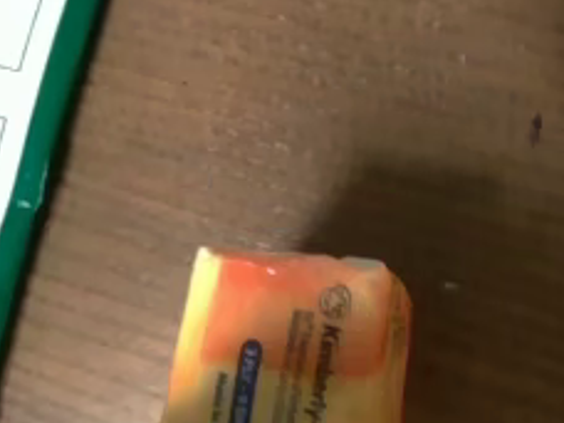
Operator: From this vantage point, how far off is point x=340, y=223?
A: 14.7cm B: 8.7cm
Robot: A
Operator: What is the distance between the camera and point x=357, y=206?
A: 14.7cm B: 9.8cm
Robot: A
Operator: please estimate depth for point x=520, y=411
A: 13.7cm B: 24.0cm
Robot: A
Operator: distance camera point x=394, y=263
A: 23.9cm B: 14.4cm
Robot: B
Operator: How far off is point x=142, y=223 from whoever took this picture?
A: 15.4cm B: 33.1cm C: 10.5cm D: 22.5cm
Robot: A
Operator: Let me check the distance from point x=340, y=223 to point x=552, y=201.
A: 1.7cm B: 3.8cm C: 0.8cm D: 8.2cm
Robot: B
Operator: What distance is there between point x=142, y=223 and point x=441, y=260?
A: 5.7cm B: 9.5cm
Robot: A
